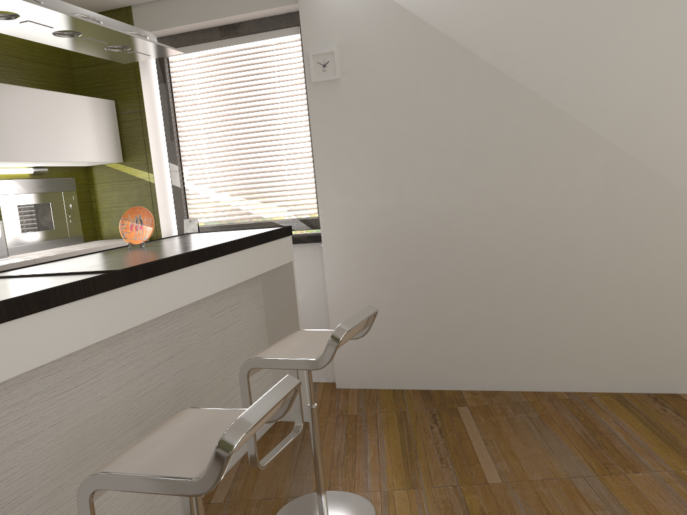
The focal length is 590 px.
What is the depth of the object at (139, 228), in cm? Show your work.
Opposite edges: (136, 206), (136, 244)
Actual size: about 18.0 cm
Size in pixels = 244 - 206 = 38 px
Depth = focal length * actual size / size in pixels = 590 * 18.0 / 38 = 279.5 cm
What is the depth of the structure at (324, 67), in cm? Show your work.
Opposite edges: (323, 51), (325, 80)
Actual size: about 18.2 cm
Size in pixels = sqrt((325 - 323)^2 + (80 - 51)^2) = 29 px
Depth = focal length * actual size / size in pixels = 590 * 18.2 / 29 = 370.3 cm
